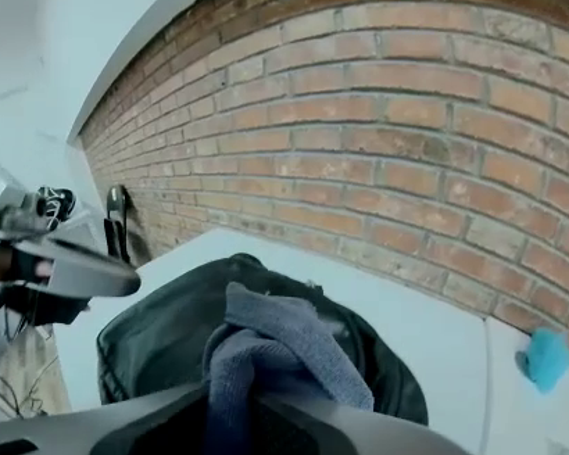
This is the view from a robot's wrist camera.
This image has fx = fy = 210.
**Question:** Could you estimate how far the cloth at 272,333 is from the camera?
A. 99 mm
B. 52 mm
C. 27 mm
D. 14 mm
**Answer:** A

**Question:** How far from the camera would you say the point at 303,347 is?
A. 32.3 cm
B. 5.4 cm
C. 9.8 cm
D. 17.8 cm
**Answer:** C

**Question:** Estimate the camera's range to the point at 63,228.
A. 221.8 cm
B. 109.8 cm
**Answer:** B

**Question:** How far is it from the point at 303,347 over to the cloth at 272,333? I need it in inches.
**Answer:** 0.7 in.

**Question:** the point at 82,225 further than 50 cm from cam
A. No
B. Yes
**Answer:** B

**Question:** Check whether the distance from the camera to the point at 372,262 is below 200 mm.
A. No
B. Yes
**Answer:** A

